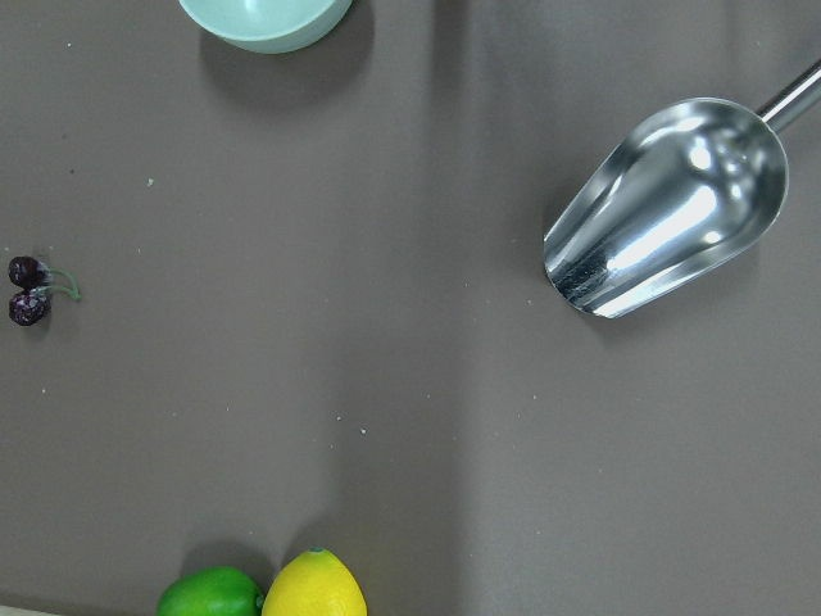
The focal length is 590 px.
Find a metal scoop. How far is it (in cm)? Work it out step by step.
Pixel: (690, 189)
Edges: (655, 115), (730, 258)
Apparent size = √((730 - 655)² + (258 - 115)²) = 161 px
Actual size ≈ 9.7 cm
Depth = focal length · actual size / apparent size = 590 · 9.7 / 161 = 35.5 cm
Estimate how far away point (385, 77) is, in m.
0.42
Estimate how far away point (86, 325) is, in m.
0.45
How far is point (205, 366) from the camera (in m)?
0.43
